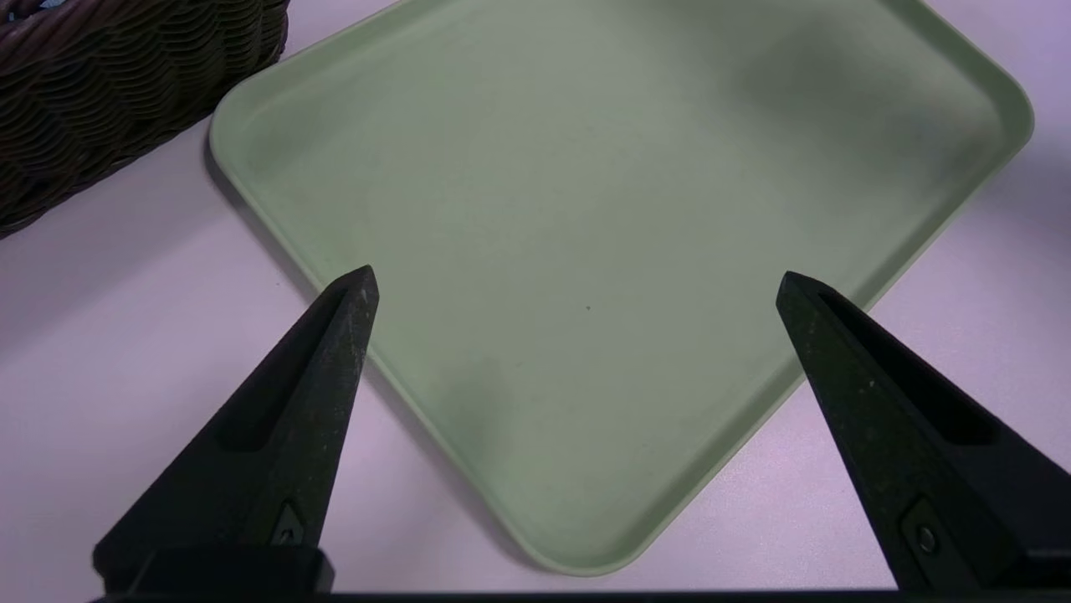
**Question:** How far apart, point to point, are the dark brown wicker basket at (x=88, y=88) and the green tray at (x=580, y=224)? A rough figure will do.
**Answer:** Approximately 20 centimetres

